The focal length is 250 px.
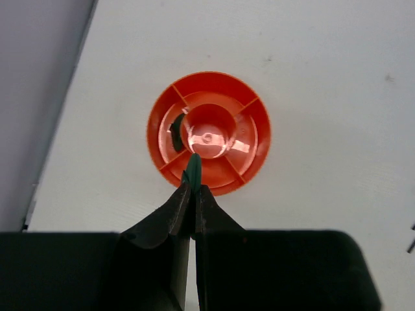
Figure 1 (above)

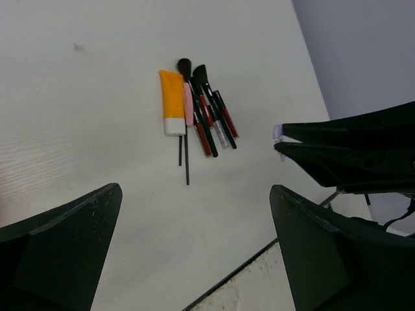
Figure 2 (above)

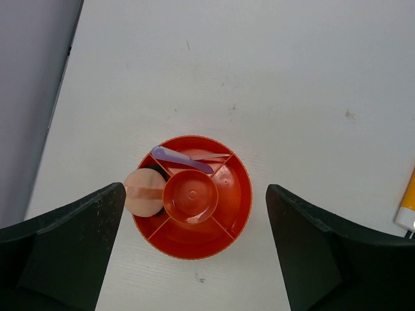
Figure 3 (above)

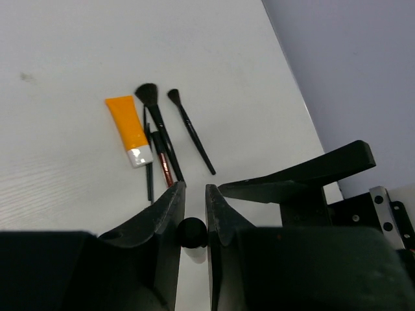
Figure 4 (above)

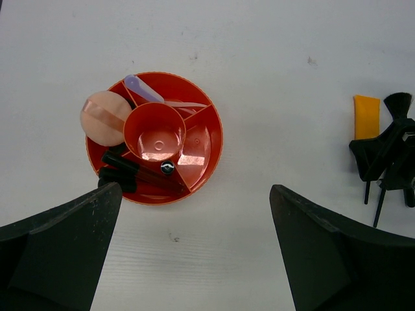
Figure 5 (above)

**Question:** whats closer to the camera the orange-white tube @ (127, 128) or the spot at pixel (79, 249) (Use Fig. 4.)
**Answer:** the spot at pixel (79, 249)

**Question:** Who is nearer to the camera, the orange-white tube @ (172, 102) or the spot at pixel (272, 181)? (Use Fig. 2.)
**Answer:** the orange-white tube @ (172, 102)

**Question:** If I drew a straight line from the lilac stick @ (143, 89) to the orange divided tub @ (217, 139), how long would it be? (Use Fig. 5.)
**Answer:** 10.2 centimeters

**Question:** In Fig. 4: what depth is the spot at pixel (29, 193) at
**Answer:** 31.4 centimeters

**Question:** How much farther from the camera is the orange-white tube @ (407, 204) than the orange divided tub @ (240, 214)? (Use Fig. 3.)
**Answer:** 6.7 centimeters

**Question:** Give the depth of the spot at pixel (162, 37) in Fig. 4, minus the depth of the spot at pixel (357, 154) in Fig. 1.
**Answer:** 9.5 centimeters

